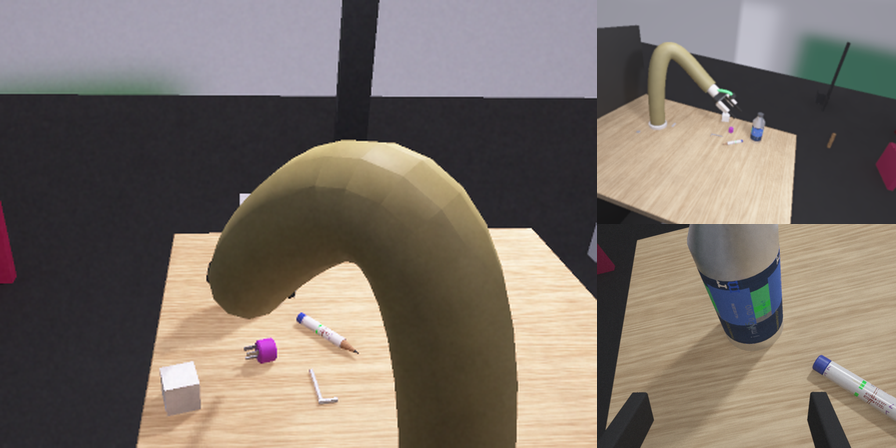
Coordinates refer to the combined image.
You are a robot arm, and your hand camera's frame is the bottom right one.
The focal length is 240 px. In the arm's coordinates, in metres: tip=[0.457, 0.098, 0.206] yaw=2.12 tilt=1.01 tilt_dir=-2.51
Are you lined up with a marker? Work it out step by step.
Marker: pixel (856, 386)
Where the gripper would land if lowered vertically: (760, 445)
Offset right in the image ≈ 0.083 m
Offset up in the image ≈ 0.042 m
Image right, in the arm's axes = (cos(yaw), sin(yaw)) = (cos(2.12), sin(2.12)) = (-0.522, 0.853)
Image up, in the arm's axes = (-sin(yaw), cos(yaw)) = (-0.853, -0.522)
Move = offset right * image right + offset up * image up = 0.083 * (-0.522, 0.853) + 0.042 * (-0.853, -0.522) = (-0.079, 0.049) m
Target = tip + move = (0.457, 0.098) + (-0.079, 0.049) = (0.378, 0.147) m
Distance to move = sqrt((-0.079)^2 + 0.049^2) = 0.093 m
Lined up (within 0.02 m)? 0.093 >= 0.02, so no
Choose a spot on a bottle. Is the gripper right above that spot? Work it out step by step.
Bottle: pixel (741, 279)
Where the gripper would land if lowered vertically: (760, 445)
Offset right in the image ≈ 0.001 m
Offset up in the image ≈ 0.091 m
Image right, in the arm's axes = (cos(yaw), sin(yaw)) = (cos(2.12), sin(2.12)) = (-0.522, 0.853)
Image up, in the arm's axes = (-sin(yaw), cos(yaw)) = (-0.853, -0.522)
Move = offset right * image right + offset up * image up = 0.001 * (-0.522, 0.853) + 0.091 * (-0.853, -0.522) = (-0.078, -0.047) m
Target = tip + move = (0.457, 0.098) + (-0.078, -0.047) = (0.379, 0.051) m
Distance to move = sqrt((-0.078)^2 + (-0.047)^2) = 0.091 m
Lined up (within 0.02 m)? 0.091 >= 0.02, so no
